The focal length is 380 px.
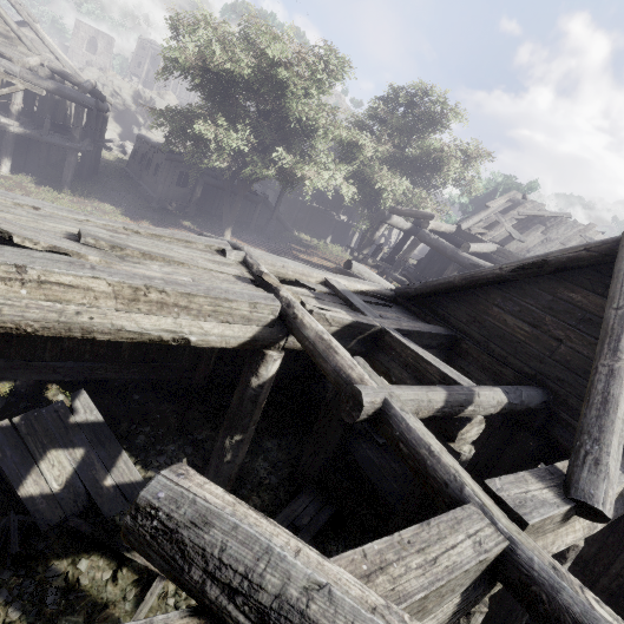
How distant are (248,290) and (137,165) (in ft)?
88.3

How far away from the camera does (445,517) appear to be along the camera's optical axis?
2977 mm

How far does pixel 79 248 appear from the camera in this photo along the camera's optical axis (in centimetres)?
501

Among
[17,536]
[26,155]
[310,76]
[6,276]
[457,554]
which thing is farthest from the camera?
[26,155]

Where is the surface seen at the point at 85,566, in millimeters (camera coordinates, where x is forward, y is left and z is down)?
(5953, 3310, 3736)

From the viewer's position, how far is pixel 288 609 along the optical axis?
1.70m

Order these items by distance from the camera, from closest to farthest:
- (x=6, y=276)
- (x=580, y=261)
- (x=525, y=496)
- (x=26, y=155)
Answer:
(x=525, y=496) < (x=6, y=276) < (x=580, y=261) < (x=26, y=155)

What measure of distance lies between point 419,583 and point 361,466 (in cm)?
578

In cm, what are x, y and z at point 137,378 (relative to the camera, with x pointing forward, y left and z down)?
(832, 366, 138)

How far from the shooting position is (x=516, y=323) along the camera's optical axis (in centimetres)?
755

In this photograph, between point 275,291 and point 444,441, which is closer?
point 444,441

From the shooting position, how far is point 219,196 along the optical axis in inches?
1095

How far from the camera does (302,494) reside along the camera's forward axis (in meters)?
7.95

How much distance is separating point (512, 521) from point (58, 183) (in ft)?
81.5

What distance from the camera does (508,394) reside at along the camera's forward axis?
606cm

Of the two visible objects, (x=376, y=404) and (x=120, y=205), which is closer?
(x=376, y=404)

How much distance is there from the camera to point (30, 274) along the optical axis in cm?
415

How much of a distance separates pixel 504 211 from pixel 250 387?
17.4m

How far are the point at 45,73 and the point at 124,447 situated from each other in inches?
842

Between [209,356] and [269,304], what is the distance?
11.8 ft

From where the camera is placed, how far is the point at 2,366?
7032 millimetres

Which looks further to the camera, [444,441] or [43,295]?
[444,441]

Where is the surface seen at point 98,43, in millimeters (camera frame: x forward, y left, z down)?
(67766, 37556, -47713)
